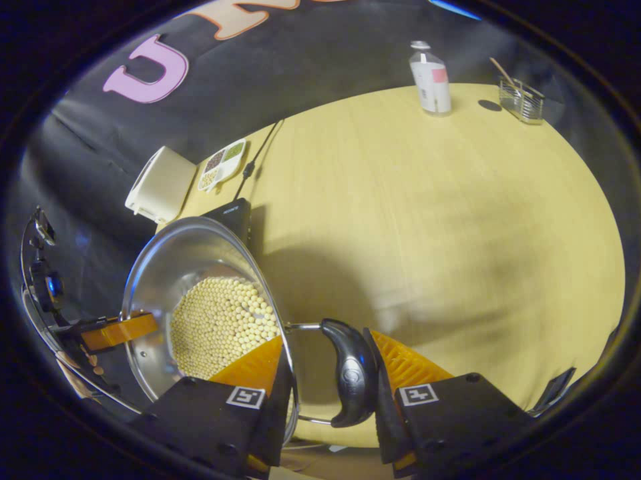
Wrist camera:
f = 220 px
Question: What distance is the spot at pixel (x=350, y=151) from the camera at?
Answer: 230 mm.

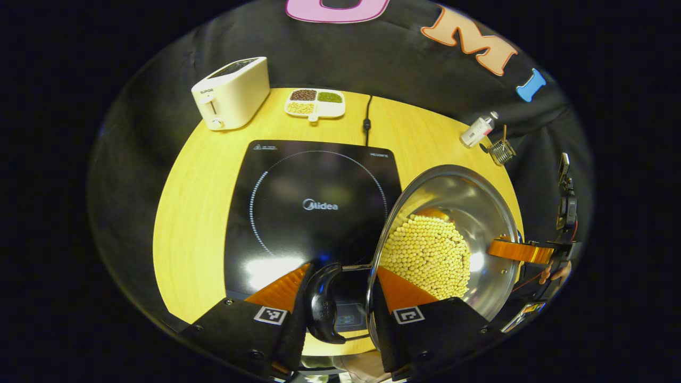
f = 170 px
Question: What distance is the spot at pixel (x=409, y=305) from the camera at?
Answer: 73 mm.

